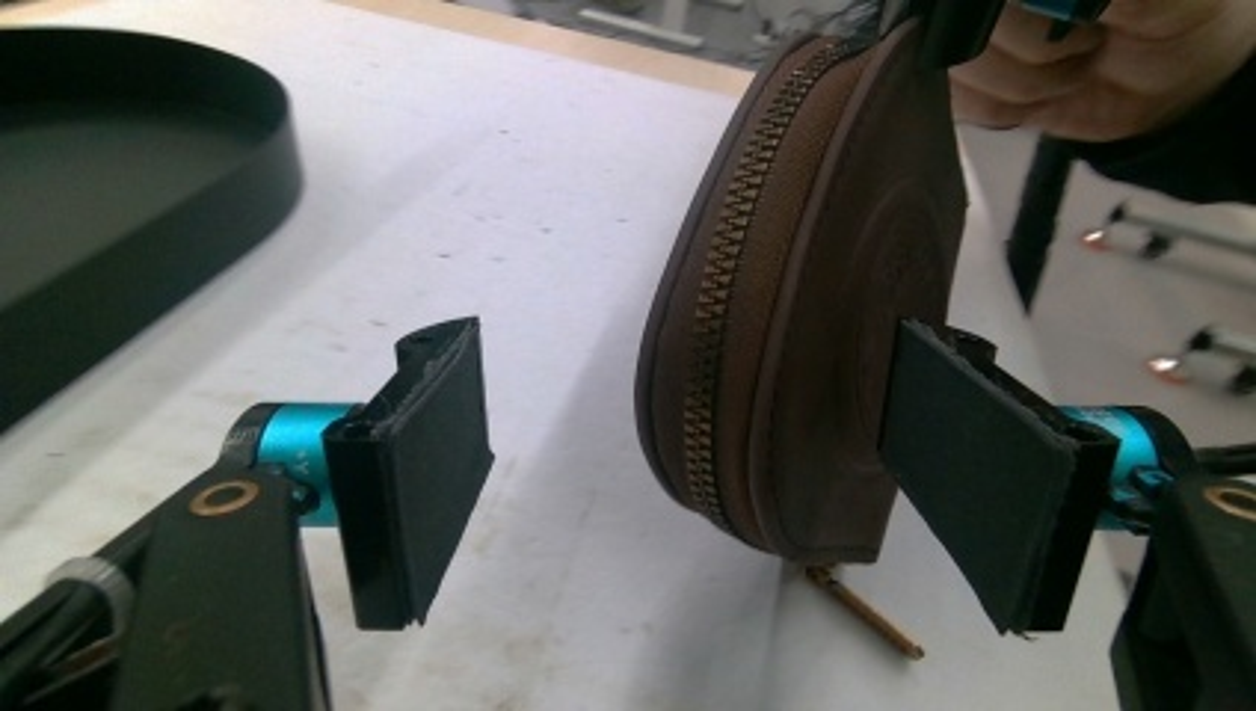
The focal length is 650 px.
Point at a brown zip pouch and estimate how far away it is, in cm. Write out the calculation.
Position in the image: (819, 244)
Edge pixels: (735, 534), (873, 44)
Apparent size = sqrt((873 - 735)^2 + (534 - 44)^2) = 509 px
Actual size ≈ 8.3 cm
Distance from the camera = focal length * actual size / apparent size = 650 * 8.3 / 509 = 10.6 cm
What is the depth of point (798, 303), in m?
0.10
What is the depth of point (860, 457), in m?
0.12
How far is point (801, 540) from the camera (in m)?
0.12
